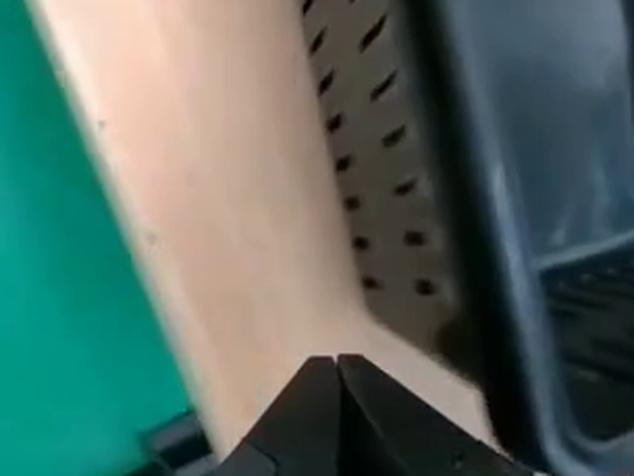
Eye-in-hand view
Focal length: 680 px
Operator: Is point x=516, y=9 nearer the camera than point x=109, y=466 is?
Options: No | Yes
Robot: No
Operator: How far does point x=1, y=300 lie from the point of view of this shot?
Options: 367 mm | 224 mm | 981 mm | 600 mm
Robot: 224 mm
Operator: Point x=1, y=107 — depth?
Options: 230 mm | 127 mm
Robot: 230 mm
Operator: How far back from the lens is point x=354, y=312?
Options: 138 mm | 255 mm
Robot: 255 mm
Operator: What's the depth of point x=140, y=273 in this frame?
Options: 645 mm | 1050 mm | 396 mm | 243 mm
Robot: 243 mm
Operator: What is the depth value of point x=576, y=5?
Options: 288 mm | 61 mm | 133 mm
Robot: 288 mm
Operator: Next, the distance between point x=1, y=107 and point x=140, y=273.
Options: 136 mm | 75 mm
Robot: 75 mm
